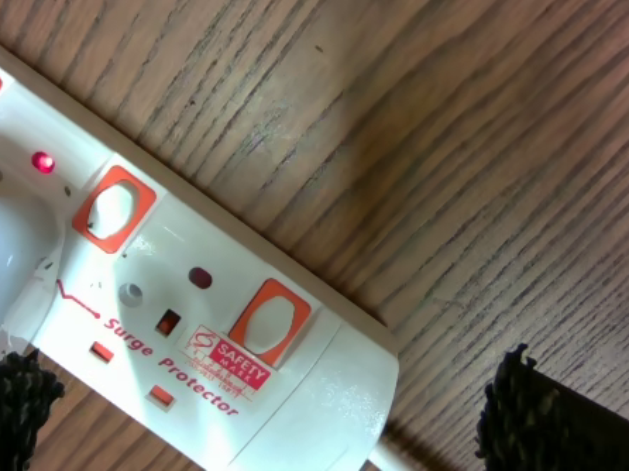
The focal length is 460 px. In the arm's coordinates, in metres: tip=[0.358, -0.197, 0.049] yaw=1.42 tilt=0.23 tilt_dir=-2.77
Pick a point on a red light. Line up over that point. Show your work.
Red light: pixel (44, 162)
Where the gripper would land: (285, 311)
Error right in the image: about -0.068 m
Error up in the image: about 0.040 m
Image right, in the arm's axes = (cos(yaw), sin(yaw)) = (cos(1.42), sin(1.42)) = (0.150, 0.989)
Image up, in the arm's axes = (-sin(yaw), cos(yaw)) = (-0.989, 0.150)
Move = error right * image right + error up * image up = -0.068 * (0.150, 0.989) + 0.040 * (-0.989, 0.150) = (-0.050, -0.061) m
Goal = tip + move = (0.358, -0.197) + (-0.050, -0.061) = (0.308, -0.258) m
Length of the move = sqrt((-0.050)^2 + (-0.061)^2) = 0.079 m
Lined up before moving (within 0.02 m)? 0.079 >= 0.02, so no
